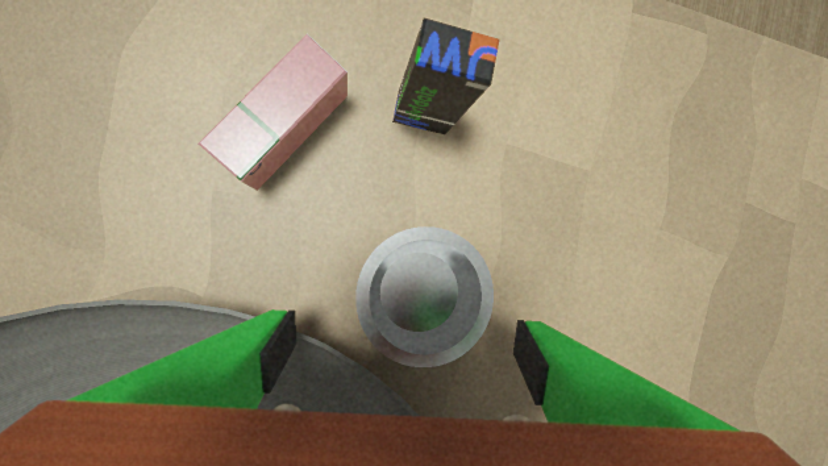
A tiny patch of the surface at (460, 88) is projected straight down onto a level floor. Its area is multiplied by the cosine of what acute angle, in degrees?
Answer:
approx. 90°
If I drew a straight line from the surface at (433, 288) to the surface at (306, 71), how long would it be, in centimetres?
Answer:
approx. 9.1cm
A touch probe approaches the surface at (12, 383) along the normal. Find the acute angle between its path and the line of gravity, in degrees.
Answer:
approx. 23°
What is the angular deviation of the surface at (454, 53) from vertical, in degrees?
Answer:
approx. 90°
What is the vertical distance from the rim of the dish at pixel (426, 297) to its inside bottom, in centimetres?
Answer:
approx. 1.3cm
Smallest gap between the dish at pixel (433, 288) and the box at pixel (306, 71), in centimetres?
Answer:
approx. 4.7cm
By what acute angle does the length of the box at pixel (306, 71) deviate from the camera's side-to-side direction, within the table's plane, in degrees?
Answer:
approx. 48°
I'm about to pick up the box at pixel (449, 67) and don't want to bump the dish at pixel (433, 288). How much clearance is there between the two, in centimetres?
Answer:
approx. 3.9cm
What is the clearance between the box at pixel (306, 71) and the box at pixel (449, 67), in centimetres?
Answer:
approx. 1.9cm
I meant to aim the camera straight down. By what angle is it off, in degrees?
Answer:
approx. 10°
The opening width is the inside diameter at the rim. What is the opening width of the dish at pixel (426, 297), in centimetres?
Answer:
approx. 4.1cm
